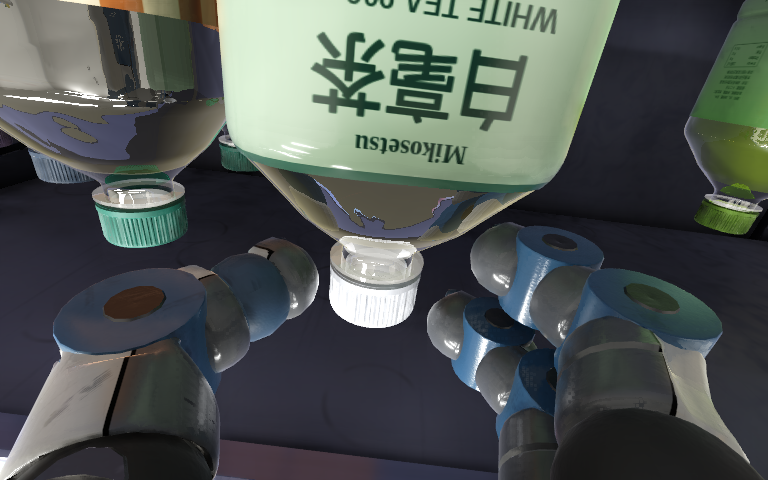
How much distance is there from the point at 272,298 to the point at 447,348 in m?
0.056

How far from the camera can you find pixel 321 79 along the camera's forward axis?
0.199 feet

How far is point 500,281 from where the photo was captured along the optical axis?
0.313 ft

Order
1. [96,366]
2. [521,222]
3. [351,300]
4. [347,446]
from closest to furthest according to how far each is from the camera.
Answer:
[96,366], [351,300], [347,446], [521,222]

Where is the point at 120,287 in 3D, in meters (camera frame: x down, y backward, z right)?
(0.010, -0.077, -0.057)

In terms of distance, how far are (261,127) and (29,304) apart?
0.890 ft

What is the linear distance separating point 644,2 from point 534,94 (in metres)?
0.515

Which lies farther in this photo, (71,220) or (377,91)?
(71,220)

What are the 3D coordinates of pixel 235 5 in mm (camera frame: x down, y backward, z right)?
(-40, -60, -25)

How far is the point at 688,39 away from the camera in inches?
16.90

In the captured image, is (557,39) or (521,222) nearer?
(557,39)

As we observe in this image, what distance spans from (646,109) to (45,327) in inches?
25.43

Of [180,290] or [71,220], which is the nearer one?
[180,290]

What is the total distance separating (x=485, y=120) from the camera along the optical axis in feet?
0.213

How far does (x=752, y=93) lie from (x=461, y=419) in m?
0.260

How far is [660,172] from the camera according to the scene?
0.500 metres

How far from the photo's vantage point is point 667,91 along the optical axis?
45.5 centimetres

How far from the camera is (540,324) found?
0.280 feet

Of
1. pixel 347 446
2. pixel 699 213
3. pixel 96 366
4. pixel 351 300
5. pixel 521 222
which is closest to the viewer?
pixel 96 366

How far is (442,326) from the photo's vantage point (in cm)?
11.0

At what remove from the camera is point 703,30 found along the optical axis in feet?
1.393

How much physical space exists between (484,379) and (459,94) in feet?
0.247

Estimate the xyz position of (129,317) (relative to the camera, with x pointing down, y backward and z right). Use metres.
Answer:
(0.015, -0.069, -0.050)
